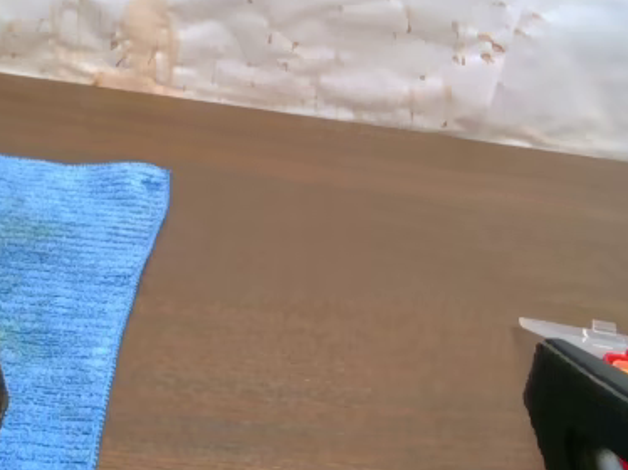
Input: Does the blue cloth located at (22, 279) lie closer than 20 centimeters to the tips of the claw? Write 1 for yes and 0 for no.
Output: 0
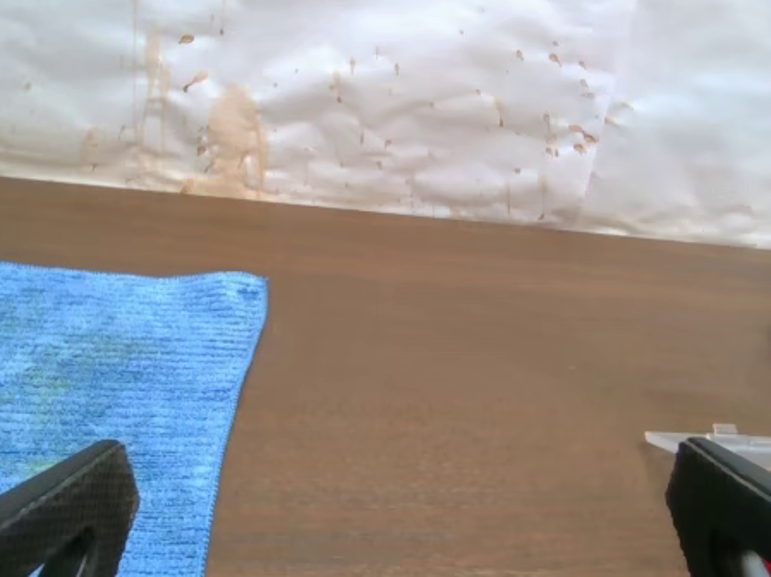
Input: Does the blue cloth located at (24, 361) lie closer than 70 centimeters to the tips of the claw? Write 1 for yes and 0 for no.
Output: 1
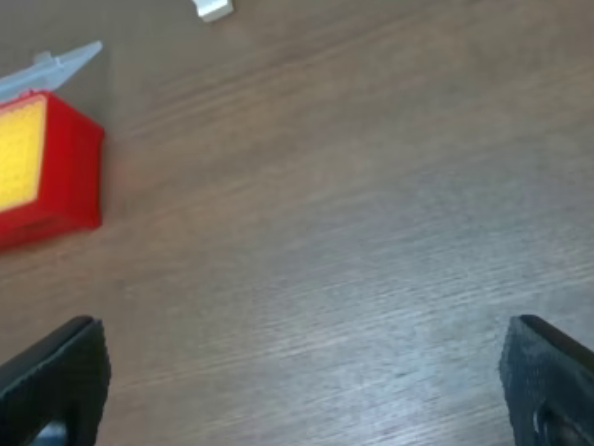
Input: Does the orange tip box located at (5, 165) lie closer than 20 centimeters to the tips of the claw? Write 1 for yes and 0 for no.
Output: 0
